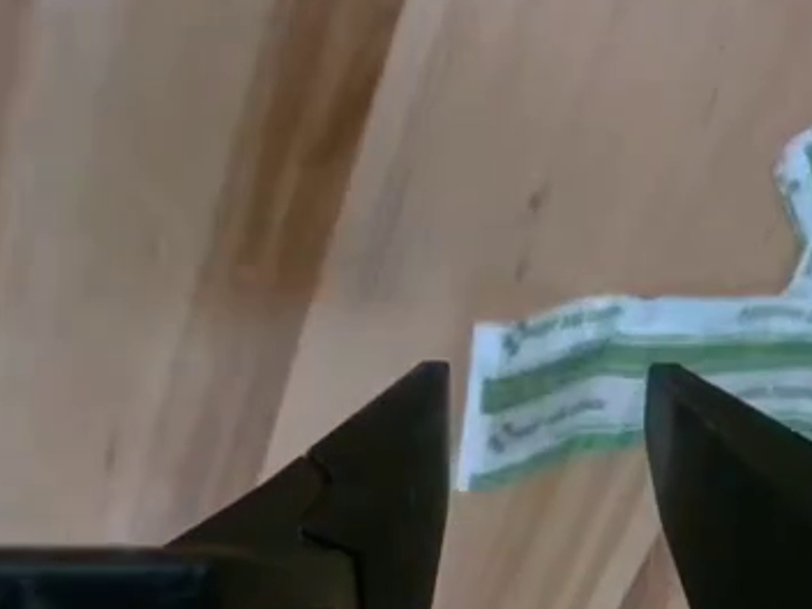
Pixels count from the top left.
distance from fingertips to the narrow white-and-green strip packet located at (787,351): 6.8 cm
